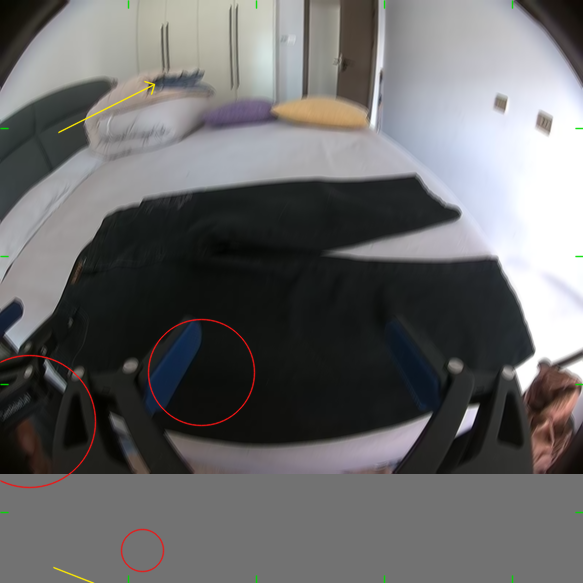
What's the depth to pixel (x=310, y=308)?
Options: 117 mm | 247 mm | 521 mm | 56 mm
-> 247 mm
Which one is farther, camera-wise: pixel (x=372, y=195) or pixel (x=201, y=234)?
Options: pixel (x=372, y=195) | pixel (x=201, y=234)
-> pixel (x=372, y=195)
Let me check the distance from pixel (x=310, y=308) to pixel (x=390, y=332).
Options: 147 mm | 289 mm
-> 147 mm
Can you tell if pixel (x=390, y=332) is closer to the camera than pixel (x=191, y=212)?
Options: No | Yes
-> Yes
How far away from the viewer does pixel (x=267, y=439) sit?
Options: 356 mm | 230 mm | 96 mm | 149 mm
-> 149 mm
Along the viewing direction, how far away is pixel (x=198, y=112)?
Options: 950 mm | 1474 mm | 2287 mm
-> 950 mm
